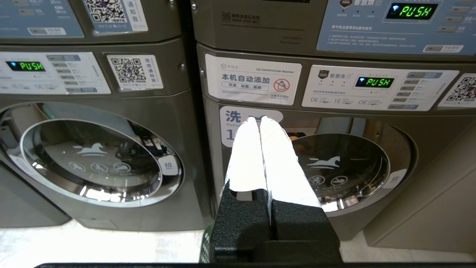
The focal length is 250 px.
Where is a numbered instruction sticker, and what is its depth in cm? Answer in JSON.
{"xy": [248, 80], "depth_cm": 50.4}
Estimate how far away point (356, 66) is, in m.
0.455
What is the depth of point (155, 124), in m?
0.650
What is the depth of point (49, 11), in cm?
41.9
